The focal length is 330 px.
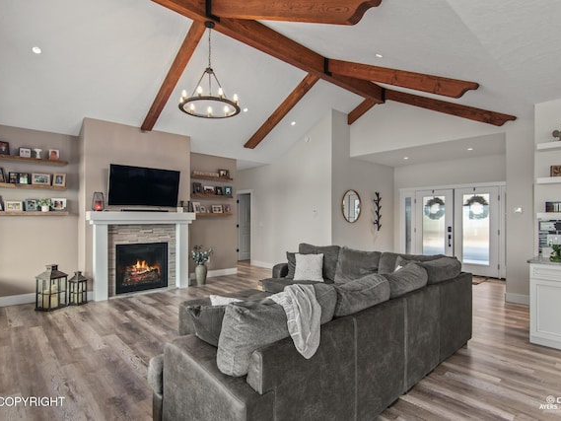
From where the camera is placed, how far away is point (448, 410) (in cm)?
239

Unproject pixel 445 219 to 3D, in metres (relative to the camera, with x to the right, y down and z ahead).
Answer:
(3.97, 0.22, 7.99)

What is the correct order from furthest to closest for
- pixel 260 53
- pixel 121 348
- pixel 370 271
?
pixel 260 53, pixel 370 271, pixel 121 348

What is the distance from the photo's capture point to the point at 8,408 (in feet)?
7.77

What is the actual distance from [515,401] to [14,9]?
6.14 metres

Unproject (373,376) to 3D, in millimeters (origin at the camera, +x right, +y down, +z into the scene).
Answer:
(622, 1114, 2214)

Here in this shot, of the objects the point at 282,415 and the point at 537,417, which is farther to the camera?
the point at 537,417

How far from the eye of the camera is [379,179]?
27.5 feet

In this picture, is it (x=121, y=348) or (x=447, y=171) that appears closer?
(x=121, y=348)

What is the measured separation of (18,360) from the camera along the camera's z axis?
123 inches

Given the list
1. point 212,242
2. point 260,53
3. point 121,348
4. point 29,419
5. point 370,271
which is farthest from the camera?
point 212,242

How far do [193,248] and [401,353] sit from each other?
5159mm

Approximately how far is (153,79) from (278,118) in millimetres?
2573

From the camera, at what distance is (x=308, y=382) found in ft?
5.62

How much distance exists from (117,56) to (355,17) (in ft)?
11.0

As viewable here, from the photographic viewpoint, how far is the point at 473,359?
3252 mm

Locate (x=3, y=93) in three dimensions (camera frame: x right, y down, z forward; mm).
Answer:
(-3907, -1653, 4504)

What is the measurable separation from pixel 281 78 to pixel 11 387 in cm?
544

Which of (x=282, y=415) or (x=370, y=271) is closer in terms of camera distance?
(x=282, y=415)

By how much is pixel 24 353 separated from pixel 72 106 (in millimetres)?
3589

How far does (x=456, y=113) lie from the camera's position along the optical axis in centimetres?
551

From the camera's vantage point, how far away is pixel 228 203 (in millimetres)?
7599

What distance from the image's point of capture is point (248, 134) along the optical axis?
23.3ft
